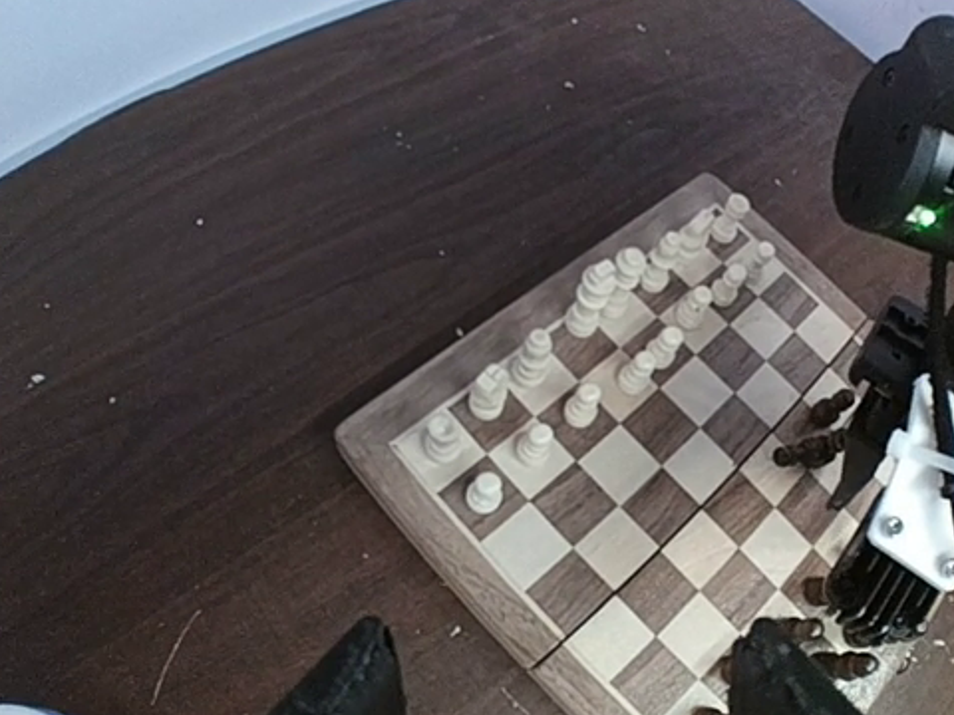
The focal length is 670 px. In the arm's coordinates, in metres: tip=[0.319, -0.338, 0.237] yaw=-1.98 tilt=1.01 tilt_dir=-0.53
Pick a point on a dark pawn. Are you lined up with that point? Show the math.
Dark pawn: pixel (827, 412)
Going straight down, the gripper lands at: (477, 678)
Offset right in the picture ≈ 0.180 m
Offset up in the picture ≈ 0.135 m
Picture right, in the arm's axes = (cos(yaw), sin(yaw)) = (cos(-1.98), sin(-1.98)) = (-0.398, -0.917)
Picture up, in the arm's axes = (-sin(yaw), cos(yaw)) = (0.917, -0.398)
Move = offset right × picture right + offset up × picture up = 0.180 × (-0.398, -0.917) + 0.135 × (0.917, -0.398) = (0.052, -0.219) m
New position = tip + move = (0.319, -0.338) + (0.052, -0.219) = (0.371, -0.557) m
Length of the move = √(0.052² + (-0.219)²) = 0.225 m
Lined up (within 0.02 m)? 0.225 ≥ 0.02, so no
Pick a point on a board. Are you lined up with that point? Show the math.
Board: pixel (633, 551)
Going straight down, the gripper lands at: (477, 678)
Offset right in the picture ≈ 0.068 m
Offset up in the picture ≈ 0.061 m
Picture right, in the arm's axes = (cos(yaw), sin(yaw)) = (cos(-1.98), sin(-1.98)) = (-0.398, -0.917)
Picture up, in the arm's axes = (-sin(yaw), cos(yaw)) = (0.917, -0.398)
Move = offset right × picture right + offset up × picture up = 0.068 × (-0.398, -0.917) + 0.061 × (0.917, -0.398) = (0.029, -0.087) m
New position = tip + move = (0.319, -0.338) + (0.029, -0.087) = (0.348, -0.425) m
Length of the move = √(0.029² + (-0.087)²) = 0.092 m
Lined up (within 0.02 m)? 0.092 ≥ 0.02, so no
